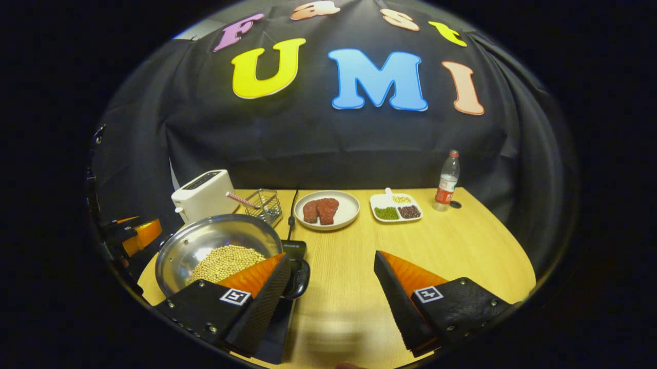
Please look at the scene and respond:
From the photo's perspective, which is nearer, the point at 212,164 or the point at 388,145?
the point at 388,145

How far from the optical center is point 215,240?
0.27m

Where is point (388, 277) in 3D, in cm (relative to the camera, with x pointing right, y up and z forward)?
(4.3, -7.4, 9.9)

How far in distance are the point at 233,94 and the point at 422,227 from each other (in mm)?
866

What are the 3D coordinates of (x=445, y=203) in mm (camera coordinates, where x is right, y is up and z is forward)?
(381, -57, 446)

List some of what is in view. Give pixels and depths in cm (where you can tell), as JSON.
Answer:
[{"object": "water bottle", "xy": [445, 182]}, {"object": "black induction cooktop", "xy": [279, 328]}, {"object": "divided bean dish", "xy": [397, 207], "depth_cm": 49.9}]

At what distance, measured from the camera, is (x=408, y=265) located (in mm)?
106

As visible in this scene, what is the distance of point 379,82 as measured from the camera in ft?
1.44

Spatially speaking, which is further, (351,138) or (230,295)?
(351,138)

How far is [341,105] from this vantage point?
1.629 ft

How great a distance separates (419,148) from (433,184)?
19.8 centimetres

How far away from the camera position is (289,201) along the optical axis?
58.4 cm

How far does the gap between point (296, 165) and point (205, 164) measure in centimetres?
48.0

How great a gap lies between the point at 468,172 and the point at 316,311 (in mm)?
809

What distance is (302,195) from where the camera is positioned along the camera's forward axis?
63.0cm

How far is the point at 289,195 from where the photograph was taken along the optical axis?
0.63 metres

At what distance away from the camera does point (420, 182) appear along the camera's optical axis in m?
0.61

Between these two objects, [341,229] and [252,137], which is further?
[252,137]
